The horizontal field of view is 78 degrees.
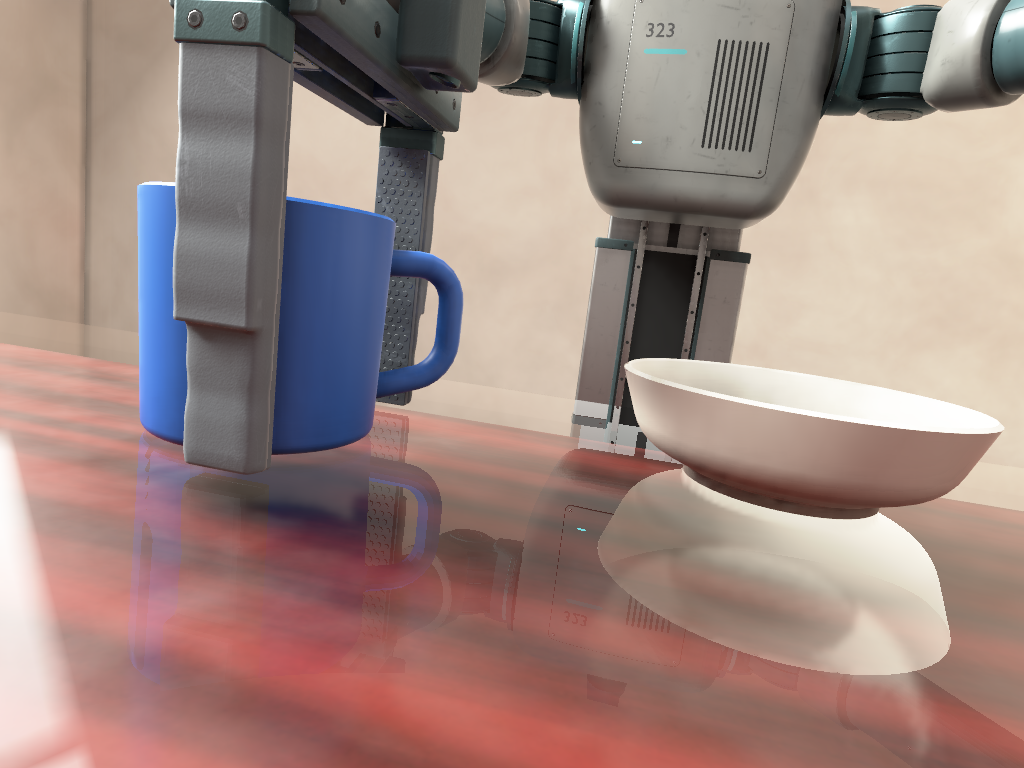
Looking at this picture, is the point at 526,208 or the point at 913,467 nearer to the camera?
the point at 913,467

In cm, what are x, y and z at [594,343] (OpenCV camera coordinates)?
(13.4, -6.6, 103.4)

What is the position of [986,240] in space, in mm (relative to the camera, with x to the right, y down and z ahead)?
(1605, -485, 2147)

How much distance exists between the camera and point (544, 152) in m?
2.41

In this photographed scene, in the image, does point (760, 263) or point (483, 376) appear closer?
point (760, 263)

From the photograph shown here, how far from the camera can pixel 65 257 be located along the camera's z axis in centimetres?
280.5

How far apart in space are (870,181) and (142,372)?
2.50 m

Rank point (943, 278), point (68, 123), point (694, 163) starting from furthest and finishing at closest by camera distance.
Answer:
point (68, 123) > point (943, 278) > point (694, 163)

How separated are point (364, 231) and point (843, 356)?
241.5 centimetres

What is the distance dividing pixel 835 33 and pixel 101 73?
121.58 inches

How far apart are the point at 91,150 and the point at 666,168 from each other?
298.9 centimetres

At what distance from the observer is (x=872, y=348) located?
2265 mm

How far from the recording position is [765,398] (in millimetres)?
314

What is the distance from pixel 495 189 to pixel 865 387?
2.31 meters

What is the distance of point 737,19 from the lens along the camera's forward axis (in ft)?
2.47

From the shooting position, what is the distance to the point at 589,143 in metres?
0.82

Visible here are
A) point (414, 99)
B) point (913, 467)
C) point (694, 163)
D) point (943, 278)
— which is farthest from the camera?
point (943, 278)

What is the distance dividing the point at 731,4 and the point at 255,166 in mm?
775

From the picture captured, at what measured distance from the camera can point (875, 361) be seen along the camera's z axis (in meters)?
2.27

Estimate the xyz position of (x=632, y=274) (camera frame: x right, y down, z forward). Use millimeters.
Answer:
(191, -173, 1006)

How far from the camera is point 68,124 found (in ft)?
8.94

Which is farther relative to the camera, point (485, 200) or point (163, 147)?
point (163, 147)

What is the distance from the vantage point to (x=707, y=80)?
30.25 inches
